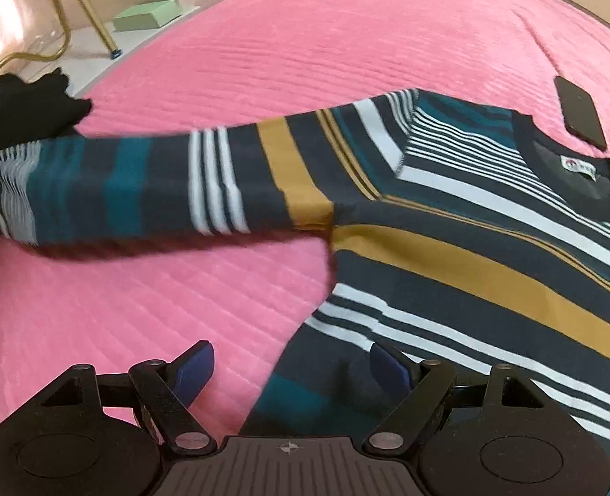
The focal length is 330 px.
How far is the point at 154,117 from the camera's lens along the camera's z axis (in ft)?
1.273

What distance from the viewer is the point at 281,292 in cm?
25.3

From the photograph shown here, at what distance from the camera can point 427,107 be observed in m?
0.334

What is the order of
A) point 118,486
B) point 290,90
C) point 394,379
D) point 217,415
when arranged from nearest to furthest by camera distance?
point 118,486 → point 394,379 → point 217,415 → point 290,90

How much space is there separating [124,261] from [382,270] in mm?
231

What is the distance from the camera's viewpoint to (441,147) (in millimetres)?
307

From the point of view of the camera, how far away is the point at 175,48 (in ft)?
1.658

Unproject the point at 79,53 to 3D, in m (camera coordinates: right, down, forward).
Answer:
(-0.606, -0.556, 0.633)

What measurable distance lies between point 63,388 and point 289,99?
382 mm

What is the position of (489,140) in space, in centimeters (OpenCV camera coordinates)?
(20.7, -12.1, 31.3)

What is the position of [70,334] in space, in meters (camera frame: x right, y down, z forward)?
(-0.219, 0.079, 0.243)

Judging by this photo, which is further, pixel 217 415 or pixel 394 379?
pixel 217 415

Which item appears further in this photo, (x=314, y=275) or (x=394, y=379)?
(x=314, y=275)

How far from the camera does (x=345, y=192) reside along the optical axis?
281mm

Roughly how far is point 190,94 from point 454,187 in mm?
361

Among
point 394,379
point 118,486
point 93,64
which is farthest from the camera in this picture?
point 93,64

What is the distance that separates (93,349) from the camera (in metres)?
0.235

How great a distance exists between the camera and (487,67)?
0.407m

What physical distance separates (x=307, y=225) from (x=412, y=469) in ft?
0.770

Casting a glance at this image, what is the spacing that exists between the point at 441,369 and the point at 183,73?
0.526m

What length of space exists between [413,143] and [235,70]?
11.22 inches

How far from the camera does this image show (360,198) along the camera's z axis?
27.7 cm

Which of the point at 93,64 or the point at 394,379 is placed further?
the point at 93,64
